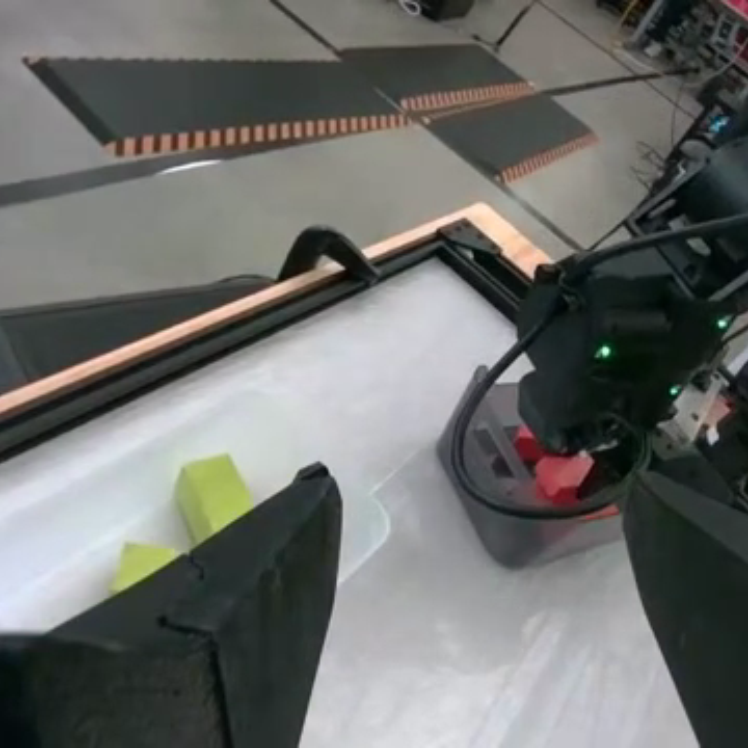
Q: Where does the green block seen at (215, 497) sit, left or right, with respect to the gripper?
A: Left.
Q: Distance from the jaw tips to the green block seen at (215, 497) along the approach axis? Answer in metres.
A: Around 0.246m.
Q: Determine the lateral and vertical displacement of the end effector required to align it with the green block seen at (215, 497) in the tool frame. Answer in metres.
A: Left by 0.133m, down by 0.142m.
